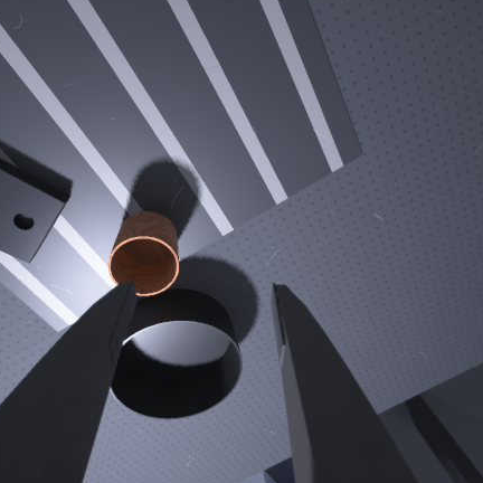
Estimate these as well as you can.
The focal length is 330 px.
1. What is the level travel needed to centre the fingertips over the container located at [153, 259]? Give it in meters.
0.06 m
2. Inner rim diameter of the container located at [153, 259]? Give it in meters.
0.05 m
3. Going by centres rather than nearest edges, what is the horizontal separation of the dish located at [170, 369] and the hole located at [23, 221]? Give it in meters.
0.18 m
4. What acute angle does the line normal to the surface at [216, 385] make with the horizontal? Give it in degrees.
1 degree
